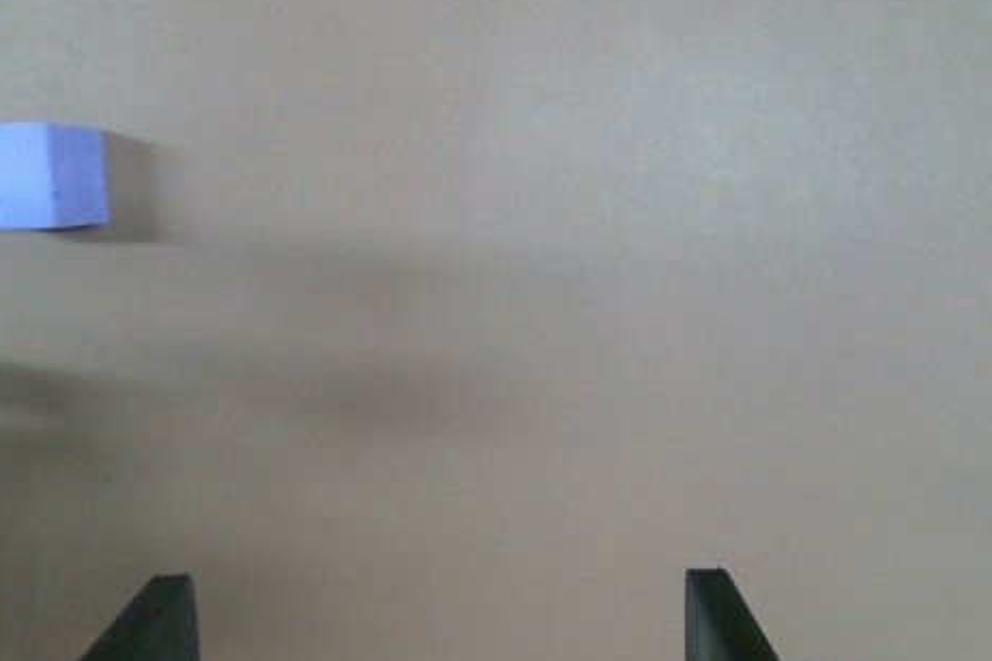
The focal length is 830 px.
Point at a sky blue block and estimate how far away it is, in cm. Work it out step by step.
Position in the image: (13, 174)
Opposite edges: (25, 123), (25, 228)
Apparent size = 228 - 123 = 105 px
Real size ≈ 5.9 cm
Depth = focal length · real size / apparent size = 830 · 5.9 / 105 = 46.6 cm
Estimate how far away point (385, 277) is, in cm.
52.5
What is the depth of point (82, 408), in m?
0.55
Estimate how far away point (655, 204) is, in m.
0.51
